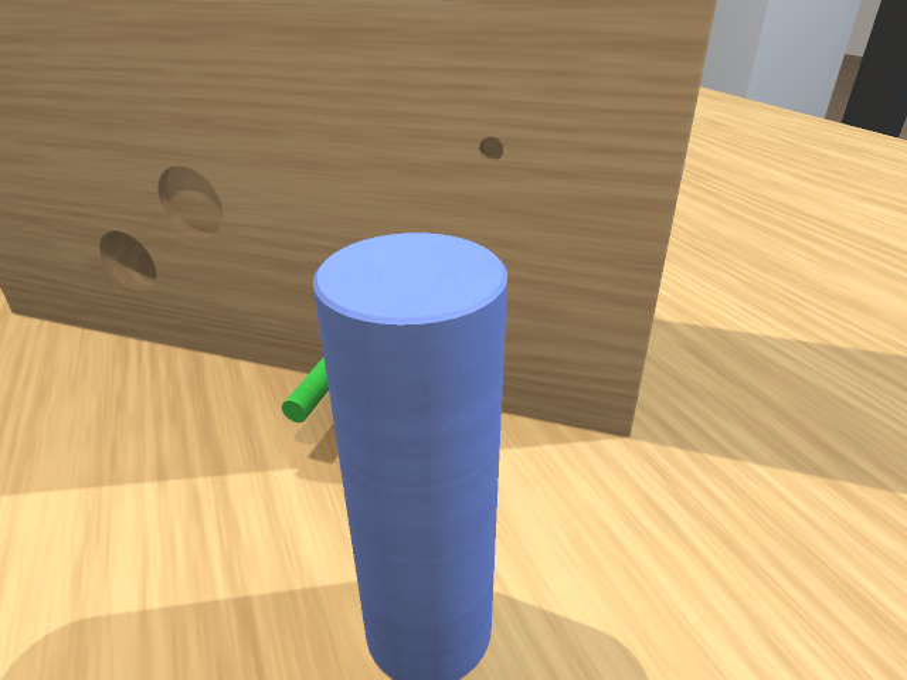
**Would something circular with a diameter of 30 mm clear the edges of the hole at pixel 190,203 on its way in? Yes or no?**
no

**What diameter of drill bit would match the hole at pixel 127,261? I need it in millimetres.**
19

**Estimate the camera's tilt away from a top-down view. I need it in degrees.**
57

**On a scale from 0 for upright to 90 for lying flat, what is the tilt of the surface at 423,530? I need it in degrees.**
0

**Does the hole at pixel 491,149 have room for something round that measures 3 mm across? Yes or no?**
yes

